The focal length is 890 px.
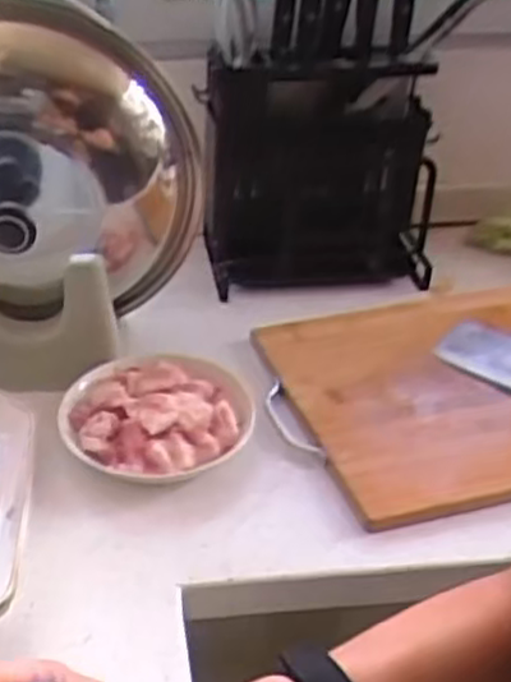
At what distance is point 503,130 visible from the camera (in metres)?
1.054

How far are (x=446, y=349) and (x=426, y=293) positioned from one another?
0.099 m

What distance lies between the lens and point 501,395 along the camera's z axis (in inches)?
33.96

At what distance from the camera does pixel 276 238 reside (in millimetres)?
1054

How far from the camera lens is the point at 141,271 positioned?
0.880 metres

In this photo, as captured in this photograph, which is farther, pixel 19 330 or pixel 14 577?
pixel 19 330

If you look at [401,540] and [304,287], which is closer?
[401,540]

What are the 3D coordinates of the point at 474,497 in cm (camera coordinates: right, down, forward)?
(18.8, 13.5, 76.5)

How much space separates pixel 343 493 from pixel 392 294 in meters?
0.309

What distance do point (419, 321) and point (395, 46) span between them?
0.291 meters

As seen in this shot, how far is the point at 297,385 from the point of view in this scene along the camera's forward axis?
86.5 cm

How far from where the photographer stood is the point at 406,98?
3.185ft

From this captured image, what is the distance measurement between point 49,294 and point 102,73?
0.223 metres

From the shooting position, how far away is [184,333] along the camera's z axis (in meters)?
0.944

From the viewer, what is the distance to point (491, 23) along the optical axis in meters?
0.952

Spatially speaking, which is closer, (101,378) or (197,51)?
(101,378)

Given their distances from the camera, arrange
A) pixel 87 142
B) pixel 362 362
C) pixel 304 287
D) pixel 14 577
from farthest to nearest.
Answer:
1. pixel 304 287
2. pixel 362 362
3. pixel 87 142
4. pixel 14 577

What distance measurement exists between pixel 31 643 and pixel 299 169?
0.604 meters

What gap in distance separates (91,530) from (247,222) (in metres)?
0.458

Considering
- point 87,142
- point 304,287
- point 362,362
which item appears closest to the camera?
point 87,142

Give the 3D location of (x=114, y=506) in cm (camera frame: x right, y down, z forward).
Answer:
(-12.0, 14.1, 74.0)

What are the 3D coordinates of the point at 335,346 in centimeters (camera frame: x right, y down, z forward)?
(8.2, 0.7, 92.0)

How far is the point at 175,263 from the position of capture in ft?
2.992
